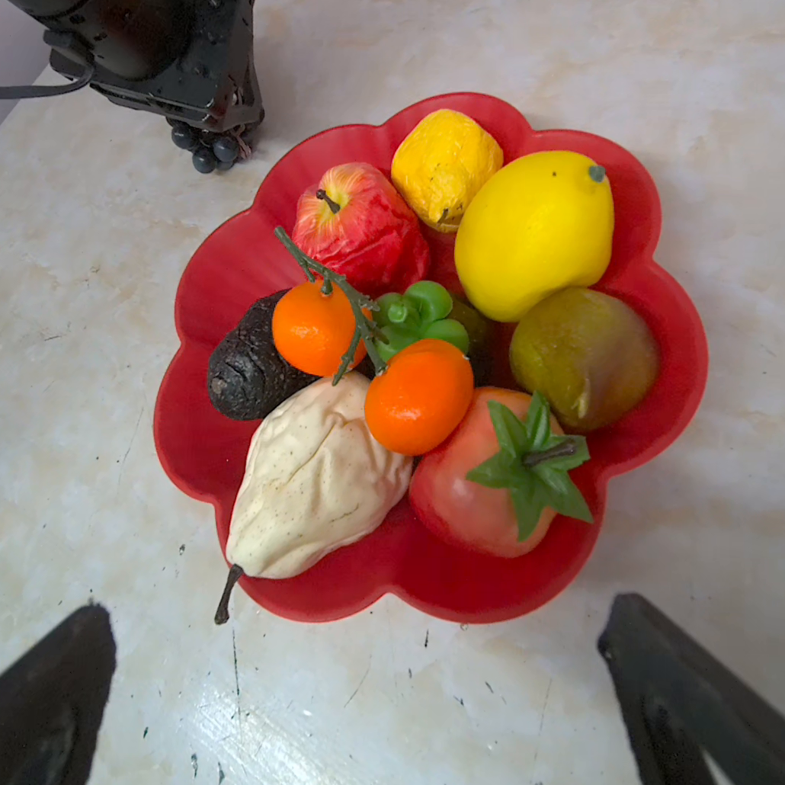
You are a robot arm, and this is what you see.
Advance the TCP 0.3m along its approach direction: would it remain short of the red apple at (360,232)? Answer in JSON. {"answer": false}
Should the hand be moved left or right to match up with the big lemon at (530,232)? Answer in JSON. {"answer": "right"}
sideways offset the fig at (581,355) vs gripper
In m, please. Answer in JSON. Use signs: + is right. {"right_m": 0.078}
From the tips of the fingers, how far is it to the dark avocado at (244,374), in m? Answer in JSON. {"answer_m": 0.153}
What offset, measured in the gripper's frame, separates the fingertips from the small lemon at (442,165), in m? Answer in JSON. Count right and down and forward as positive. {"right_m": 0.038, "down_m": -0.047, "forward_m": 0.199}
How far is the cream bumpy pear at (312,485) displaced sideways from the gripper fingers, in m? Answer in JSON. Use signs: + is right. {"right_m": -0.020}
